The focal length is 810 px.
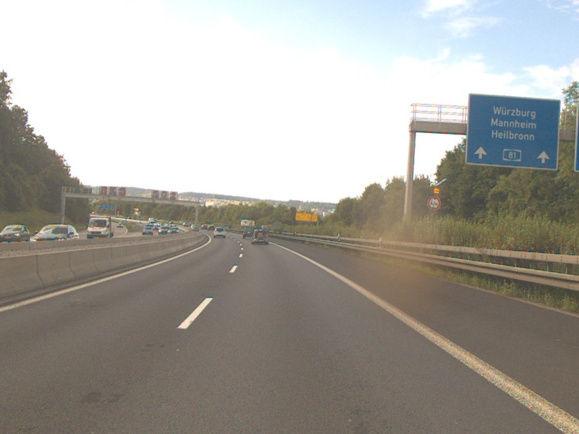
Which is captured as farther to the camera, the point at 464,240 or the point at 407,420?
the point at 464,240

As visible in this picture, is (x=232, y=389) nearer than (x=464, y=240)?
Yes

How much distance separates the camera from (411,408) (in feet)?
23.2

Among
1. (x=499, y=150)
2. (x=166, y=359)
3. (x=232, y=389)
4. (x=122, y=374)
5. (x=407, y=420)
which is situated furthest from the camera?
(x=499, y=150)

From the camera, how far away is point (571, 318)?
14.8 m

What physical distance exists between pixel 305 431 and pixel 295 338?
545 centimetres

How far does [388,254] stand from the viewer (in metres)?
45.2

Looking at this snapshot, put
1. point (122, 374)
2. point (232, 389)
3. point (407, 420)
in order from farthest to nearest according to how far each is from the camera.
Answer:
point (122, 374), point (232, 389), point (407, 420)

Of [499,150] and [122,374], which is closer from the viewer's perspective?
[122,374]

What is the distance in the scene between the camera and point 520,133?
47.7m

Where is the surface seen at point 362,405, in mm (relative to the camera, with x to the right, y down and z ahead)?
(661, 1621, 7247)

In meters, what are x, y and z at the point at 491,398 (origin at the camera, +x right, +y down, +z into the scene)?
(1.88, 1.61, 7.48)

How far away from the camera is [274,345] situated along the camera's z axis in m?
11.1

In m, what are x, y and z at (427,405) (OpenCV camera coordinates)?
(1.26, 1.64, 7.35)

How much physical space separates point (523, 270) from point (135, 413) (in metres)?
16.2

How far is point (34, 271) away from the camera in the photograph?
69.0 ft

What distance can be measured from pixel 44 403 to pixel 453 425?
3554mm

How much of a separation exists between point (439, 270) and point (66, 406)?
26145 mm

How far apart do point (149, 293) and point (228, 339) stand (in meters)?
8.60

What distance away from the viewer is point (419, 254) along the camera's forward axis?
35.5 m

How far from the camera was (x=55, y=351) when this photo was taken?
10359 mm

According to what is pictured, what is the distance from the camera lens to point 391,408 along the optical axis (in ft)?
23.2

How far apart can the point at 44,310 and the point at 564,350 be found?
31.0 ft
